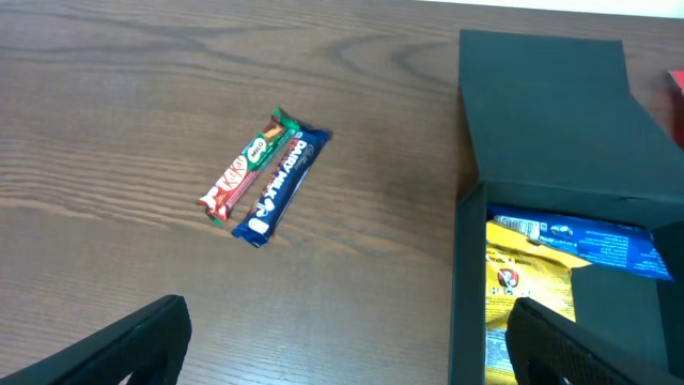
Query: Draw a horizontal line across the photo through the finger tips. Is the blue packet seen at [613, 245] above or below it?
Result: Above.
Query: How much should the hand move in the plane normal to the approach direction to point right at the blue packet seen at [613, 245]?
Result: 9.6 inches right, 4.3 inches down.
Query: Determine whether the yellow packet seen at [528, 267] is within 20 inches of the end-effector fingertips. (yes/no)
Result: Yes.
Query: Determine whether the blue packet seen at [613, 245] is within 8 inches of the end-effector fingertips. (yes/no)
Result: No.
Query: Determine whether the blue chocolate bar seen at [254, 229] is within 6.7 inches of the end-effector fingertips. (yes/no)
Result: No.
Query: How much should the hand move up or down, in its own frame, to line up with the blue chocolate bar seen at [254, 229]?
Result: 4.6 inches down.
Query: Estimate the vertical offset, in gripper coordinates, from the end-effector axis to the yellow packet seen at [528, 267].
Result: 4.8 inches down.
